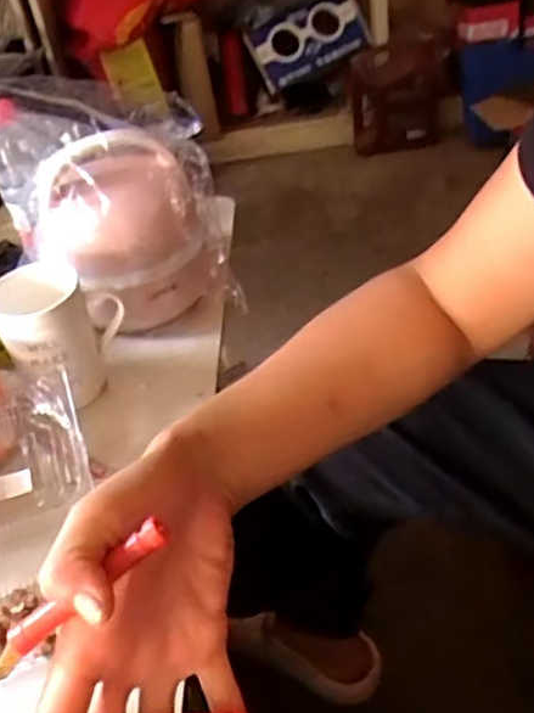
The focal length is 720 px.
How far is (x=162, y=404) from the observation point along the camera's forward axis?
69.5 centimetres

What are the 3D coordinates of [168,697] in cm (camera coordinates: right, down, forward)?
(-4.6, 16.0, 35.0)

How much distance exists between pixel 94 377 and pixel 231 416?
13.13 inches

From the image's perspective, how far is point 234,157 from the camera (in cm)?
194.5

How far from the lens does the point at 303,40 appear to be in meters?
1.951

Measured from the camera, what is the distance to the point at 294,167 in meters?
1.938

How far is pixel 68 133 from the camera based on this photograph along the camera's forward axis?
2.266ft

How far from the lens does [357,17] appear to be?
6.516ft

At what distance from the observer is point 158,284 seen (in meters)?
0.734

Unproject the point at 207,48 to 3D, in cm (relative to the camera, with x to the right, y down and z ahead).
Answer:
(-17.0, -87.9, 198.8)

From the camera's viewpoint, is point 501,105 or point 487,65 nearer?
point 501,105

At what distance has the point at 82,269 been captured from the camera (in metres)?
0.692

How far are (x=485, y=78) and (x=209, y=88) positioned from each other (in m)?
0.793

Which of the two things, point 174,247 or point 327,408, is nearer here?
point 327,408

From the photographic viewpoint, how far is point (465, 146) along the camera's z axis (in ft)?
6.307

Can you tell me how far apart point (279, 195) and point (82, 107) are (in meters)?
1.166

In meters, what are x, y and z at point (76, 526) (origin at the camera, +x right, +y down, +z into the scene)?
(-0.080, 0.071, 0.310)

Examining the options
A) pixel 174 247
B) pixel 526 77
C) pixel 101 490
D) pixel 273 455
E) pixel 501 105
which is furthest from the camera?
pixel 526 77

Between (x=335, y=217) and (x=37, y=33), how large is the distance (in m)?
0.867

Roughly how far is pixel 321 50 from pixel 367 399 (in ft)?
5.892

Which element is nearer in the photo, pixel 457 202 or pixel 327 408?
pixel 327 408

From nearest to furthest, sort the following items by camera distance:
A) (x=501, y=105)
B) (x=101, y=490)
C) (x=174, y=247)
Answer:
(x=101, y=490) → (x=174, y=247) → (x=501, y=105)
